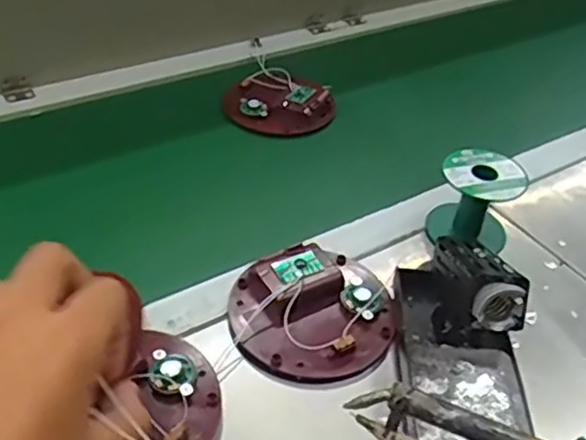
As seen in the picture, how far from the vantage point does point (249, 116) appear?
0.685 meters

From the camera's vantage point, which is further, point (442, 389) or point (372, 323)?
point (372, 323)

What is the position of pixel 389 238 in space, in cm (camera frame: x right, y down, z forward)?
(8.6, 1.7, 57.6)

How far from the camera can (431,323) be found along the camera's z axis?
48.0 centimetres

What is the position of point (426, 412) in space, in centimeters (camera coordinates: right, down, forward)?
(6.2, 8.9, 29.9)

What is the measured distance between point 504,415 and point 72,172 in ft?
1.463

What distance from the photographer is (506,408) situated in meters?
0.421

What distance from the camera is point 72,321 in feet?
0.863

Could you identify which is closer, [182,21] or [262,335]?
[262,335]

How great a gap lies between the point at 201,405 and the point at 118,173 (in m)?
0.302

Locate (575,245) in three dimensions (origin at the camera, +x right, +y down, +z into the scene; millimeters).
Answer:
(248, 22, 567)

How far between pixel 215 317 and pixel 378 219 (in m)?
0.184

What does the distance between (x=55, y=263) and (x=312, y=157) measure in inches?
15.67

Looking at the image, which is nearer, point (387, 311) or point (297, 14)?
point (387, 311)

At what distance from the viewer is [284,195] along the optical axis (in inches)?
25.83

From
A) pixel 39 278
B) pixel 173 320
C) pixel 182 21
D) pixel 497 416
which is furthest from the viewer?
pixel 182 21

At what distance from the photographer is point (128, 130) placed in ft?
2.093

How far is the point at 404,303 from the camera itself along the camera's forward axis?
496mm

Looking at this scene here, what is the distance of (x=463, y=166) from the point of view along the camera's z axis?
0.535 meters

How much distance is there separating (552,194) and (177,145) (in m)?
0.366

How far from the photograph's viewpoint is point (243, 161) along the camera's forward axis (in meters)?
0.652

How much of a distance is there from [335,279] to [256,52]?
40.5 cm

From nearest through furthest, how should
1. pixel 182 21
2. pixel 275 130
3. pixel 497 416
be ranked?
1. pixel 497 416
2. pixel 275 130
3. pixel 182 21
